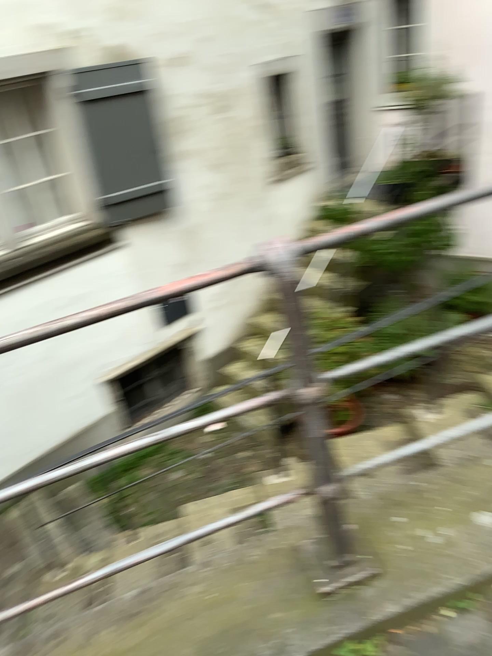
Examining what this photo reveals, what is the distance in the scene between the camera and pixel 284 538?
64.1 inches

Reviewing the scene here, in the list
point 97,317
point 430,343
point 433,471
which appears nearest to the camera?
point 97,317

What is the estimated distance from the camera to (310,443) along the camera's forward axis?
1267mm

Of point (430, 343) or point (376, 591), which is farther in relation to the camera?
point (376, 591)

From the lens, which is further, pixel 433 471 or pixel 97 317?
pixel 433 471

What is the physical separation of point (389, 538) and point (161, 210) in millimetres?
3796

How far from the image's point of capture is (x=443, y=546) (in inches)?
59.1

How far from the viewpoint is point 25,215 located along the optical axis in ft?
14.3

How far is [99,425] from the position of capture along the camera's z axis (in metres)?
4.97

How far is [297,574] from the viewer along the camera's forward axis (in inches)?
59.3

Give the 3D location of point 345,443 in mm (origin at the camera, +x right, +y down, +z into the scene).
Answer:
(662, 784, 3635)

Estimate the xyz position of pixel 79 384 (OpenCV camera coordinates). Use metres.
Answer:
(-1.47, 0.51, 4.77)

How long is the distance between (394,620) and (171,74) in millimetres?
4424

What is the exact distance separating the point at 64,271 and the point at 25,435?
1.39m

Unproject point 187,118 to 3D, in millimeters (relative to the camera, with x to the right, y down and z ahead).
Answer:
(-529, -1841, 4801)

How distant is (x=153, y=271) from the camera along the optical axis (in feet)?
16.1

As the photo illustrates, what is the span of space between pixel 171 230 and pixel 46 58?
1.67m

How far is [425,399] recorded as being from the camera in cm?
377

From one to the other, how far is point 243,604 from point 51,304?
329 centimetres

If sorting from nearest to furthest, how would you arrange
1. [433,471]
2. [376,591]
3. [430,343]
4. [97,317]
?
[97,317]
[430,343]
[376,591]
[433,471]

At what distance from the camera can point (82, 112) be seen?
413 cm

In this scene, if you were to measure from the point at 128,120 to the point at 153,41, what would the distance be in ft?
2.31
